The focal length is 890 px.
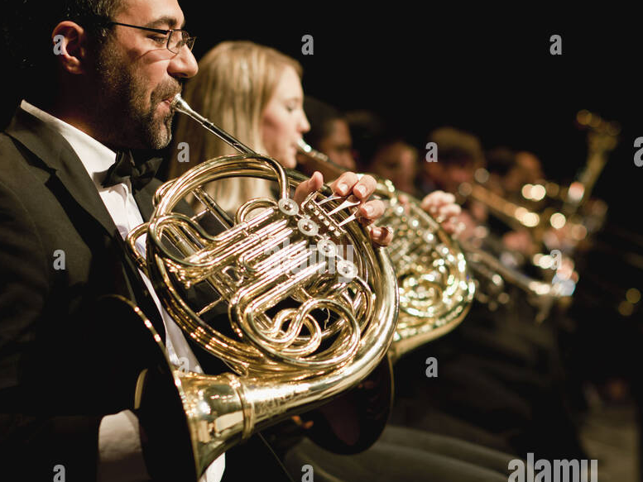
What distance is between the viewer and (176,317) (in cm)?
147

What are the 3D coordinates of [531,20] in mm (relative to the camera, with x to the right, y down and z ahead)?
(1293, -1355, 5624)

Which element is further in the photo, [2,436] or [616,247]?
[616,247]

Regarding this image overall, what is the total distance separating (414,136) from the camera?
220 inches

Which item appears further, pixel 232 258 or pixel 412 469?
pixel 412 469

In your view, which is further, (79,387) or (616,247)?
(616,247)

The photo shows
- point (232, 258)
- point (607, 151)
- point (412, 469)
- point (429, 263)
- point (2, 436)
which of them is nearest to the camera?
point (2, 436)

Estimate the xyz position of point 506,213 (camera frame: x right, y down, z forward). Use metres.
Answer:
(1.09, -0.16, 5.28)

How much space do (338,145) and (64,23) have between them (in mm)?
1451

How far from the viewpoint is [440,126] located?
18.9 feet

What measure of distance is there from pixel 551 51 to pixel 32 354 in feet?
16.4

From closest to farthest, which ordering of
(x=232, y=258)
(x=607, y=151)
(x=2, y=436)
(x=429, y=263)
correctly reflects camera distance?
(x=2, y=436) → (x=232, y=258) → (x=429, y=263) → (x=607, y=151)

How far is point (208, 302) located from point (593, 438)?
3985mm

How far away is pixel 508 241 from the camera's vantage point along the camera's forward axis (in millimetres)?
5265

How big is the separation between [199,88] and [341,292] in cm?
101

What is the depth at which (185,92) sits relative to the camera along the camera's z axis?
2502 mm

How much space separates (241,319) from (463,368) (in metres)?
2.16

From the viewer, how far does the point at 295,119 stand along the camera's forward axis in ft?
7.97

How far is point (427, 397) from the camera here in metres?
3.25

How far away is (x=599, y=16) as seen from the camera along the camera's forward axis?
18.8 ft

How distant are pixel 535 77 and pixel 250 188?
4.03 m

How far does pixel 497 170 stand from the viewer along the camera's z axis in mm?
5967

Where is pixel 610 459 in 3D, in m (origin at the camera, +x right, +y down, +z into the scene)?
(1.53, 1.16, 4.70)
